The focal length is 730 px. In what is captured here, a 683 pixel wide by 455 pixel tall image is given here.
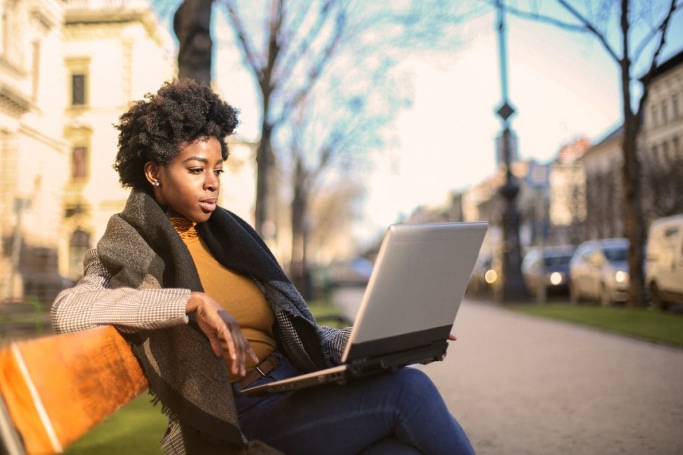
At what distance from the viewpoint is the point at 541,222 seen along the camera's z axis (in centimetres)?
2044

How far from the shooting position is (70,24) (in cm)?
4012

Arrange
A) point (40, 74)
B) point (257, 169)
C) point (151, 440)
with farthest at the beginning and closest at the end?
point (40, 74), point (257, 169), point (151, 440)

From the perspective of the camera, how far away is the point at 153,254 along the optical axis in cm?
237

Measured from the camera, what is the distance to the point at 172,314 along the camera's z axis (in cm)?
206

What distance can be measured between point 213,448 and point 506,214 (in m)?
19.4

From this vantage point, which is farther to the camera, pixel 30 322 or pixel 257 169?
pixel 257 169

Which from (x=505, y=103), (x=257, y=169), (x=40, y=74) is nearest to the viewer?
(x=257, y=169)

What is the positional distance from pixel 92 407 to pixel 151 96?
49.3 inches

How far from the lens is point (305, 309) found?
2689 millimetres

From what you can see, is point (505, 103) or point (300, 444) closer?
point (300, 444)

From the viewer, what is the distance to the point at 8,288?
1900cm

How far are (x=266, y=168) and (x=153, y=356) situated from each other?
545 inches

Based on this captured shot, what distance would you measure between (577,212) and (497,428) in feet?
187

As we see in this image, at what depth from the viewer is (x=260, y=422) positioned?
7.88 ft

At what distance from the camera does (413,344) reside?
7.68 feet

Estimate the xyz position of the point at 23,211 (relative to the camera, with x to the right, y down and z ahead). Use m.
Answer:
(-6.54, -0.33, 15.00)

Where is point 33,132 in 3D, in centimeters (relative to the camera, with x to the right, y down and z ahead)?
(-1024, -317, 2425)

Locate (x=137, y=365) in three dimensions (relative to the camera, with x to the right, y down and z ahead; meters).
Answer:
(-0.64, 0.43, 2.27)

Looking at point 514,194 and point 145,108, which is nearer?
point 145,108

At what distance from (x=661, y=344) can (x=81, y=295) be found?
9.15m

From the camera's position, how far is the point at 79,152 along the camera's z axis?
40.9 m

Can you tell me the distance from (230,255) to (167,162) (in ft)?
1.30
